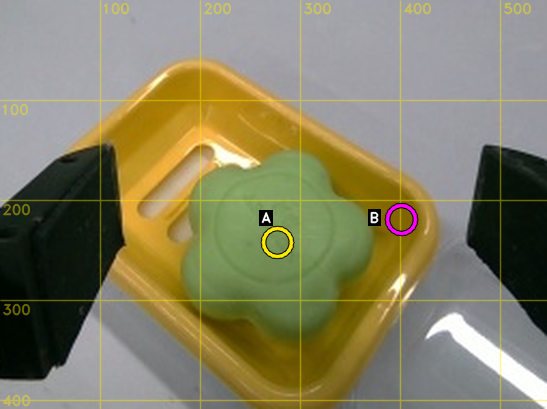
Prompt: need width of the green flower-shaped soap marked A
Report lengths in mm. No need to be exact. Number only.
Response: 60

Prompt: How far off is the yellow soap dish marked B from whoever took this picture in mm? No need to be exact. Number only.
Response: 171

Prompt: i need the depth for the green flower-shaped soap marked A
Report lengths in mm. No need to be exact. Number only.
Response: 147

